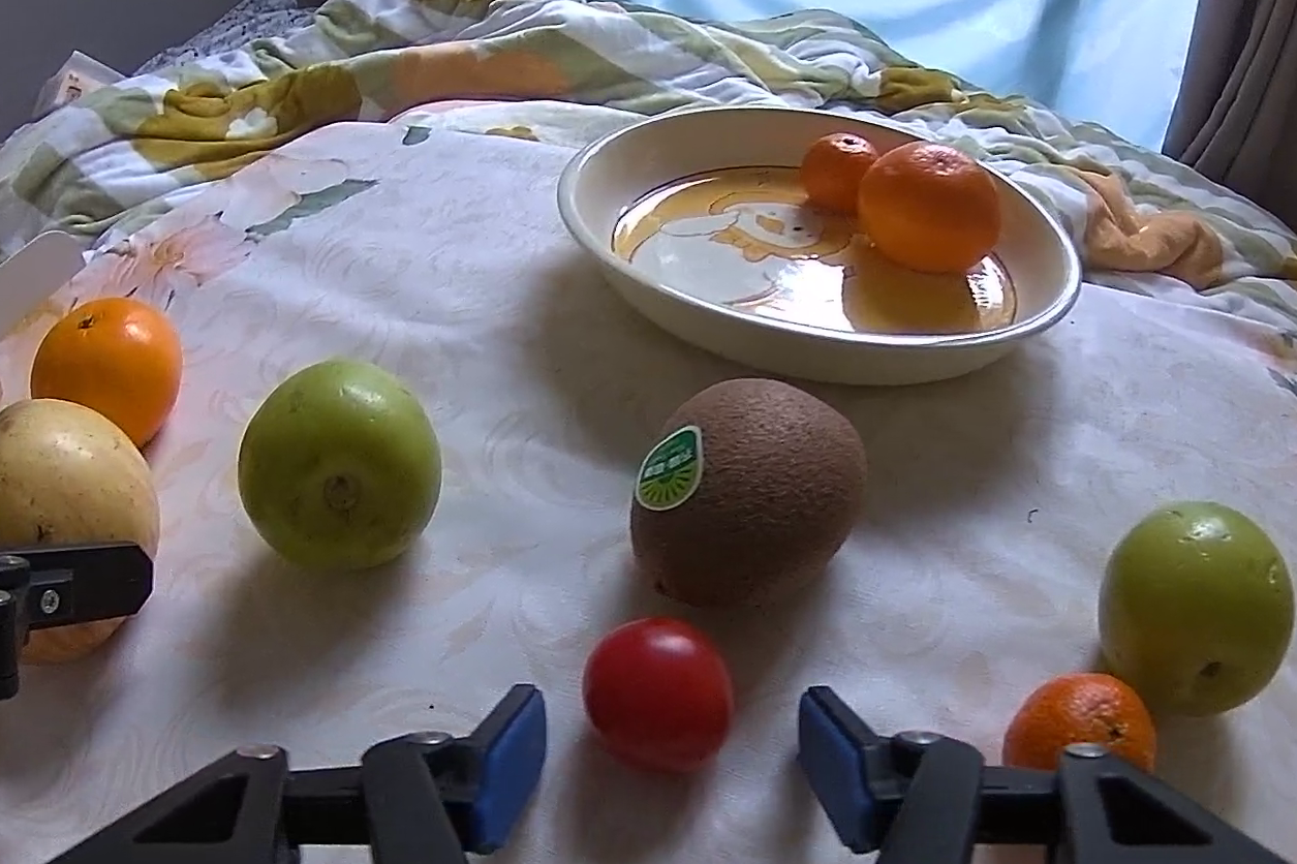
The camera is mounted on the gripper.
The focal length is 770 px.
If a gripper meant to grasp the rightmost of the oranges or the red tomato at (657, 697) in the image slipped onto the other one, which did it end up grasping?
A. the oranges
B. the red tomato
B. the red tomato
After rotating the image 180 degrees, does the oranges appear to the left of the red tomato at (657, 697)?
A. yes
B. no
A. yes
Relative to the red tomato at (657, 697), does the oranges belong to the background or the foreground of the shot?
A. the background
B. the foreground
A. the background
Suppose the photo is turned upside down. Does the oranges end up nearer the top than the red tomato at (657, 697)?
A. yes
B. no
B. no
